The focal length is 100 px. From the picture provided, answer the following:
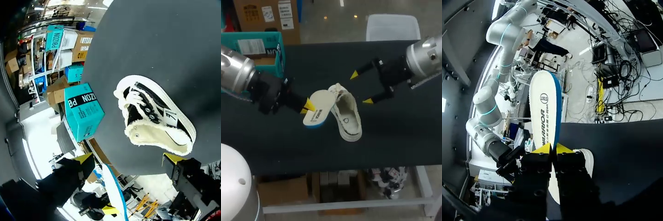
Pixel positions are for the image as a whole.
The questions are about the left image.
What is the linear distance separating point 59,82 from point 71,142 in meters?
1.52

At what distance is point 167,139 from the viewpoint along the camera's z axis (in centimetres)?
20.3

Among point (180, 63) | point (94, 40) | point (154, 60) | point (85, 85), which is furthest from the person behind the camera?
point (85, 85)

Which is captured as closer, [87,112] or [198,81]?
[198,81]

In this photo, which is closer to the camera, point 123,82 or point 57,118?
point 123,82

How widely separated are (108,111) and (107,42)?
312mm

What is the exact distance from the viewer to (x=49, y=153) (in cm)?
210.6

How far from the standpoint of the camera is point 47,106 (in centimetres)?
249.1

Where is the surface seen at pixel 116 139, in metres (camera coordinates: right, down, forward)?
(0.027, 0.145, 0.474)

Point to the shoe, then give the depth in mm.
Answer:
(155, 117), 164 mm

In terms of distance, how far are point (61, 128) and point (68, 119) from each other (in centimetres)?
206.5

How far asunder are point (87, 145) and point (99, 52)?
1.20m

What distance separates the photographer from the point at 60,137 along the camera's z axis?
2333mm

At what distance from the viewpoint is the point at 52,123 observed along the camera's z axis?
2.52 m

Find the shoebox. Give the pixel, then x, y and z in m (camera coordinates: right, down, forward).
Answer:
[83, 110], at (-0.128, 0.000, 0.449)

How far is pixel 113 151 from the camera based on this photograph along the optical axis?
54.5 centimetres

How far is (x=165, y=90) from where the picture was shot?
0.684 feet

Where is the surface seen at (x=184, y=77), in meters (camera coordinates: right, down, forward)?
(0.157, -0.078, 0.156)

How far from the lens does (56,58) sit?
1.14 meters
